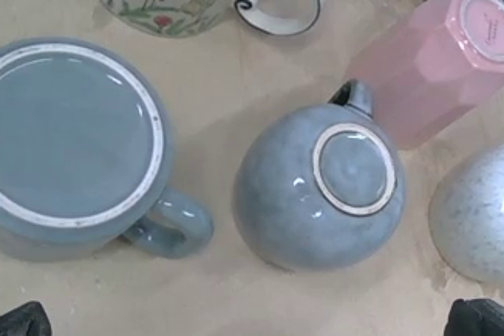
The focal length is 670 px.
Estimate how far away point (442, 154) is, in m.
0.513
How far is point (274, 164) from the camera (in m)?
0.361
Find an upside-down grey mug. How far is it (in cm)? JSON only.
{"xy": [62, 143], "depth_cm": 30.5}
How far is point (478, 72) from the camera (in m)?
0.402
